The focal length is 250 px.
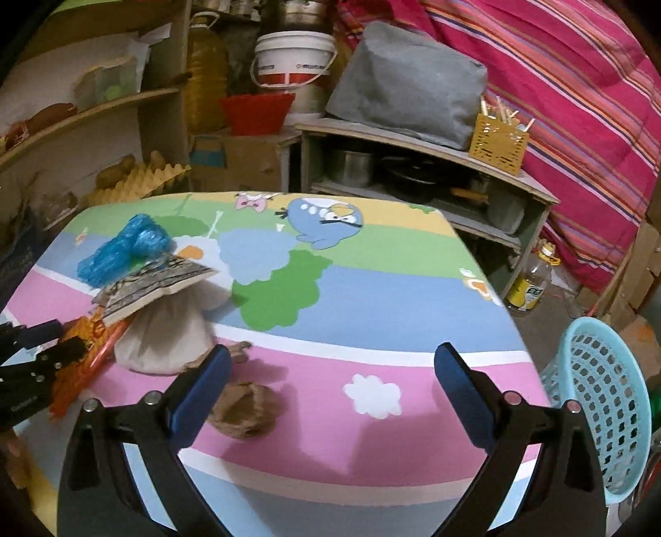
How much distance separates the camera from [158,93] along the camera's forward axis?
1.440 ft

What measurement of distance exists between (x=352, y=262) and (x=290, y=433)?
0.181 meters

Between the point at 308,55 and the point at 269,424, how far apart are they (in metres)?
0.961

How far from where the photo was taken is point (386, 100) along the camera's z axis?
61.4cm

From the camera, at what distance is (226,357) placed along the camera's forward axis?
10.1cm

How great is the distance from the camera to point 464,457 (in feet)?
0.386

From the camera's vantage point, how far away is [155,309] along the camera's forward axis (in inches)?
6.59

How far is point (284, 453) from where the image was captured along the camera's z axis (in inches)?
4.83

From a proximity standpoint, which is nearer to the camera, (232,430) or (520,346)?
(232,430)

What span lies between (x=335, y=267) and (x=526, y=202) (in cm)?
68.1

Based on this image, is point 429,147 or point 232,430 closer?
point 232,430

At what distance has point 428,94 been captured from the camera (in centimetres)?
53.7

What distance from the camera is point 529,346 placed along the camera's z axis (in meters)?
0.771

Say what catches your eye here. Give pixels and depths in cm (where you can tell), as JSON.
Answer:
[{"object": "grey bag", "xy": [405, 79], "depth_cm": 53.8}, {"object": "light-blue perforated basket", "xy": [599, 405]}, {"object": "floor", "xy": [549, 313]}, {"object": "white bucket", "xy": [293, 62], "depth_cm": 63.4}]

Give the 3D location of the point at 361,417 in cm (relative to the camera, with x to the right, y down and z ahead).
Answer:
(2.0, 9.5, 14.5)

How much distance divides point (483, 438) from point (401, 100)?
0.771m

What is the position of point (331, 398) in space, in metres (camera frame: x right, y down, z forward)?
(0.000, 0.085, 0.155)

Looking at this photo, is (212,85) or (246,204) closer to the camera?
(246,204)
